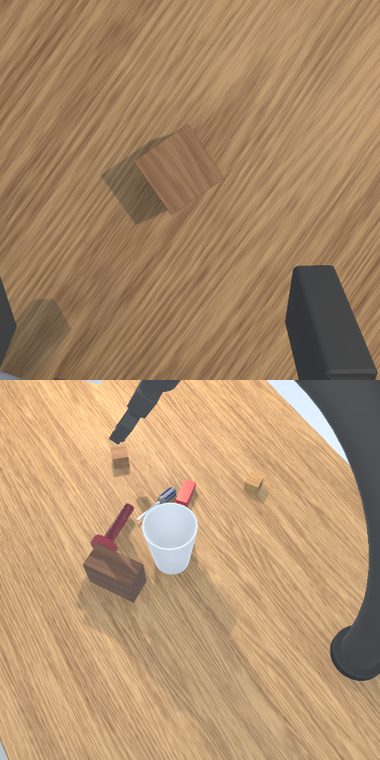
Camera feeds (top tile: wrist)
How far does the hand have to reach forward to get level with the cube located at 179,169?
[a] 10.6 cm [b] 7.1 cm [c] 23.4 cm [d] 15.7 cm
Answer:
a
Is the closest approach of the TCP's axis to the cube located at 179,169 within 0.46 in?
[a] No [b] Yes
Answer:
a
